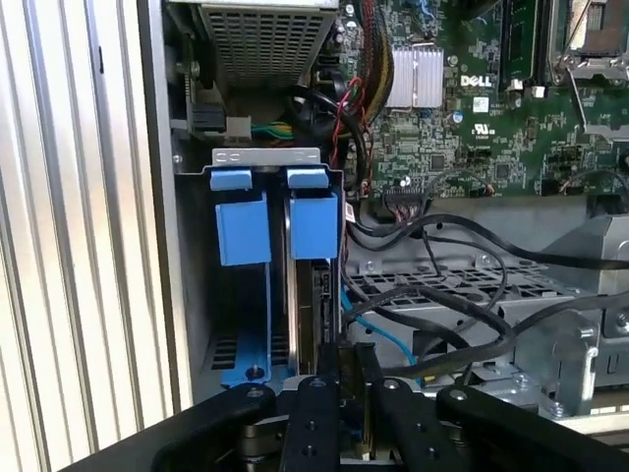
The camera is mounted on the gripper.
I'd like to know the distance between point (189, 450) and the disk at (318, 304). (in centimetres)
approx. 9.8cm
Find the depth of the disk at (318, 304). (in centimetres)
approx. 17.8cm
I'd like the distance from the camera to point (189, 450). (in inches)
approx. 3.4in
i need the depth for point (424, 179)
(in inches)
approx. 12.3in
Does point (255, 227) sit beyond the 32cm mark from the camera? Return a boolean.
false
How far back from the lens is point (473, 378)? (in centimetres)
approx. 24.7cm
